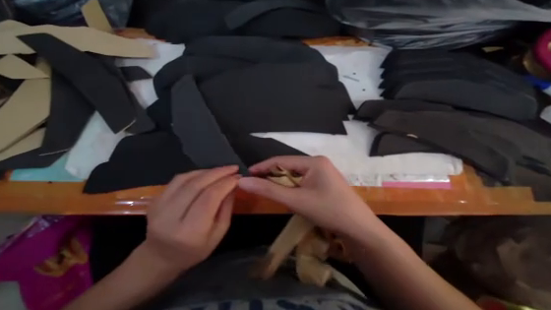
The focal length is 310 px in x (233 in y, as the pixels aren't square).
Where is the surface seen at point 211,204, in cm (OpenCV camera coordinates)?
(-5.0, 5.1, 26.2)

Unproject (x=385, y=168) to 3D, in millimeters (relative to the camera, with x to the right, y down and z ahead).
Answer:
(147, 22, 423)

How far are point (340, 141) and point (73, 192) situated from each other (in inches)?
13.31

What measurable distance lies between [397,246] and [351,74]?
1.045 ft

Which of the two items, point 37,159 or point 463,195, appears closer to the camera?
point 37,159

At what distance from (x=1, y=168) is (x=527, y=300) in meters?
1.231

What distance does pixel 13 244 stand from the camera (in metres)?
0.864

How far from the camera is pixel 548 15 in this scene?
309 mm

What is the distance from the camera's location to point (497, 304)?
0.840m

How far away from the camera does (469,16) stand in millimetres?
335

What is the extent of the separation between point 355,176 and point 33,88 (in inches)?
16.90

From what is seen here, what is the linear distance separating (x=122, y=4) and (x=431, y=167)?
1.762 feet

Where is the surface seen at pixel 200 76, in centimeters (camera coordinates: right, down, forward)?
(-9.7, -13.5, 38.8)

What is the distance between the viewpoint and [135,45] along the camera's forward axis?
0.420 metres

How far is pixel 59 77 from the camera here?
1.266 ft

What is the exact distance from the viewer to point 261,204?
390 mm

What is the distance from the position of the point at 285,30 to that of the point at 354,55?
0.124 m

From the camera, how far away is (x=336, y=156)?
41.9cm

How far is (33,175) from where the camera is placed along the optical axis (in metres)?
0.378
